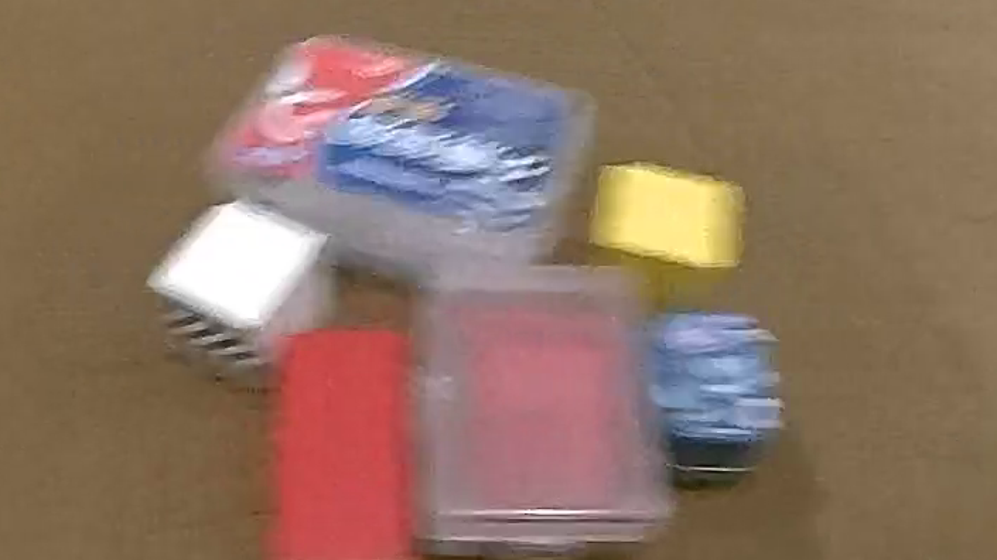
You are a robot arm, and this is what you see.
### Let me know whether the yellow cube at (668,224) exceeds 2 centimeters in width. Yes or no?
Yes.

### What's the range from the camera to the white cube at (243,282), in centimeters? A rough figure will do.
Roughly 18 centimeters from the viewpoint.

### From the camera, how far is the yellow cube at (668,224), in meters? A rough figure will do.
That's 0.20 meters.

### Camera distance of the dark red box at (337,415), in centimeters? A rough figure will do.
Around 18 centimeters.

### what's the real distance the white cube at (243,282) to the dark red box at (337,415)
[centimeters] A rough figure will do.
Around 4 centimeters, point to point.

